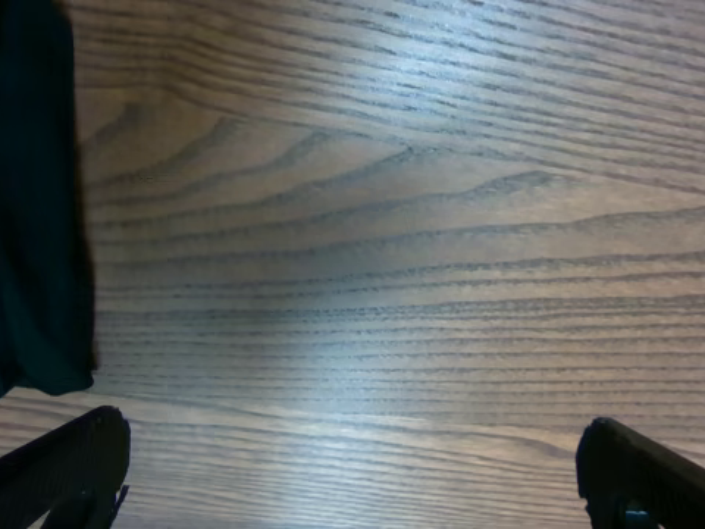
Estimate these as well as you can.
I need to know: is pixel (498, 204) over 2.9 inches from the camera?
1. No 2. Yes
2.
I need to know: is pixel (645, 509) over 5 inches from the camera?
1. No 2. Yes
1.
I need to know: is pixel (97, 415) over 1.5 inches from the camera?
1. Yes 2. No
1.
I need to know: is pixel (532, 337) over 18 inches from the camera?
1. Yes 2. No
2.
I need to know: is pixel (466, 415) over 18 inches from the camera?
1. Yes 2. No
2.
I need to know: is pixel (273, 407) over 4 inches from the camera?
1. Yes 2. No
1.
